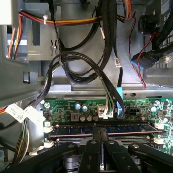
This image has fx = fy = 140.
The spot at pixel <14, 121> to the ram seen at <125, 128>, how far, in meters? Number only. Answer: 0.145
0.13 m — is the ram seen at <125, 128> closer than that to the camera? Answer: no
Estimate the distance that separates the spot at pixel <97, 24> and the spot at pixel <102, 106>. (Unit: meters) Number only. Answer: 0.103
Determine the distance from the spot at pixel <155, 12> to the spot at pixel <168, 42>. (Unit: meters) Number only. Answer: 0.051
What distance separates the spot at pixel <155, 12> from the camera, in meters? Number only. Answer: 0.172
